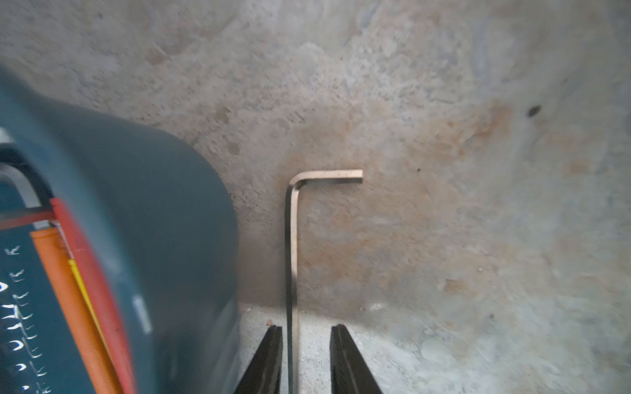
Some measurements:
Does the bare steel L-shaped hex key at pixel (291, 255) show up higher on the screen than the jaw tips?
yes
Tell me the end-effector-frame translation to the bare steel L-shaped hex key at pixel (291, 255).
left 0.8 cm; up 2.3 cm; forward 2.0 cm
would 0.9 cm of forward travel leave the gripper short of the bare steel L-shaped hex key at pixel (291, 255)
yes
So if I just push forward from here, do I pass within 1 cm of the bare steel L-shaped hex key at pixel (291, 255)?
no
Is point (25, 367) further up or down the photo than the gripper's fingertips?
down
